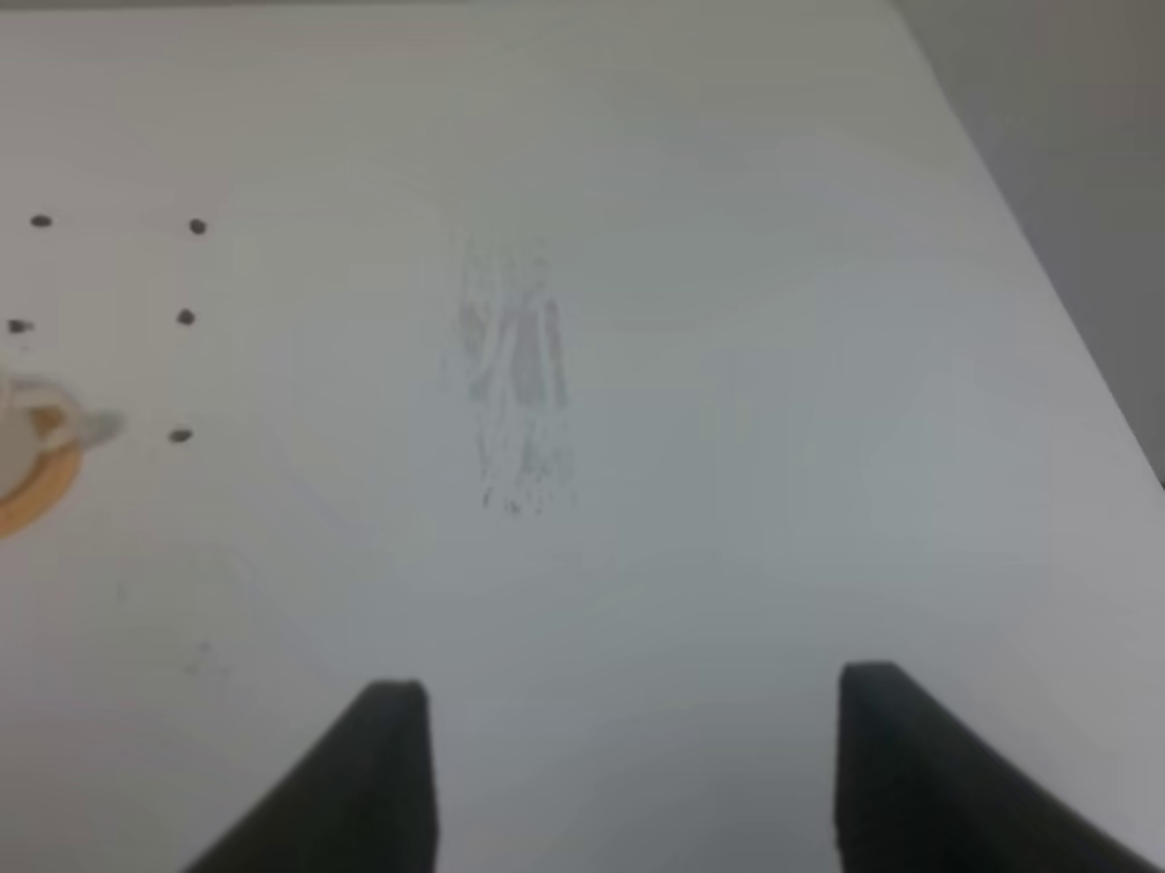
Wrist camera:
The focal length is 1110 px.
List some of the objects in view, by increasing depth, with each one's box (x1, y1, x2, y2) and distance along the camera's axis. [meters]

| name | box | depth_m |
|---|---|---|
| white cup | [0, 371, 82, 500] | 0.420 |
| orange coaster | [0, 409, 82, 538] | 0.432 |

